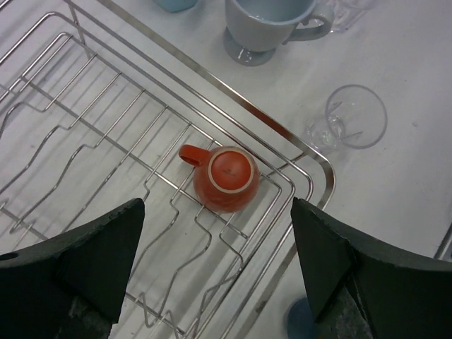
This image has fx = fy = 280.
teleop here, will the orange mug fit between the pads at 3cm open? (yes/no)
no
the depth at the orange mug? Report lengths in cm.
22.8
